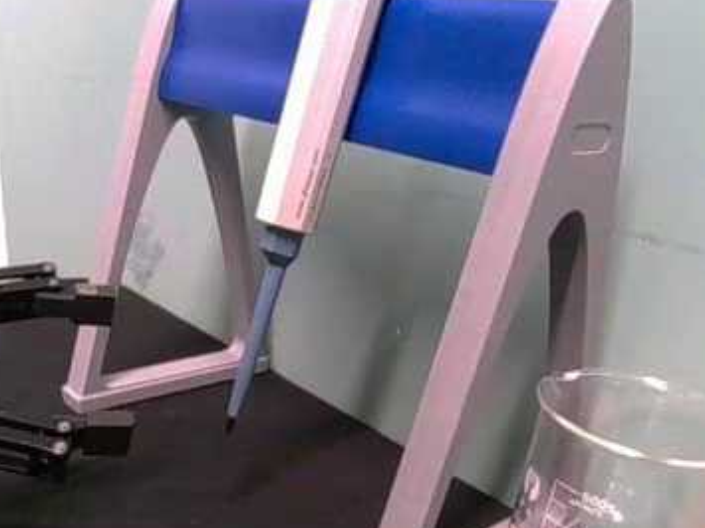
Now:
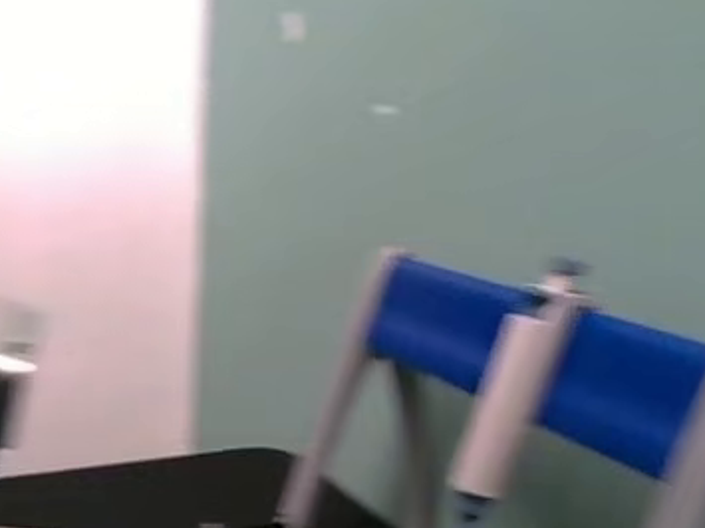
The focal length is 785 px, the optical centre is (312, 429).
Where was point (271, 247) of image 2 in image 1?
[63, 37]
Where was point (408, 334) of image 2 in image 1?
[203, 71]
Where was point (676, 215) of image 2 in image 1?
out of view
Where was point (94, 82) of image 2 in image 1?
out of view
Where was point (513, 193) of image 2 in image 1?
out of view
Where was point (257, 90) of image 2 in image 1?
out of view
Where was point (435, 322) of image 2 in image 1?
[233, 46]
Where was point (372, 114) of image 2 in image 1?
out of view
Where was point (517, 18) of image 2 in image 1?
out of view
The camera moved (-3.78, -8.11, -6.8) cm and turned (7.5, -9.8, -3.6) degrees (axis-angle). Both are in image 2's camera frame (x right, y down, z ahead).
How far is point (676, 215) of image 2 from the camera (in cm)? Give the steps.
In image 1: out of view, so can't triangulate
Depth by eye ≈ 47.0 cm
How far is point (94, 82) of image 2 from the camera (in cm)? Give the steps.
In image 1: out of view, so can't triangulate
Depth by eye ≈ 94.4 cm
